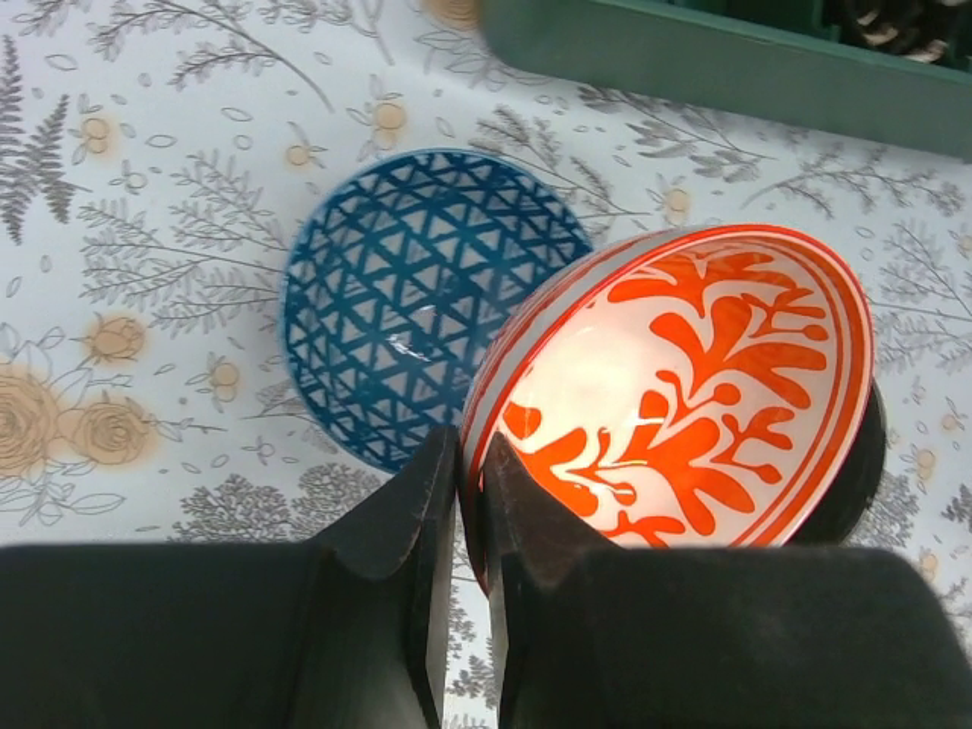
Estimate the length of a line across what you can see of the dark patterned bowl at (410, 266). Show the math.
Actual size: about 10.9 cm
Edge pixels: (313, 414), (504, 162)
Apparent size = sqrt((504 - 313)^2 + (414 - 162)^2) = 316 px
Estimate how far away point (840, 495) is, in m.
0.25
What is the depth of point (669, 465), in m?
0.19
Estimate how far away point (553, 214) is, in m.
0.22
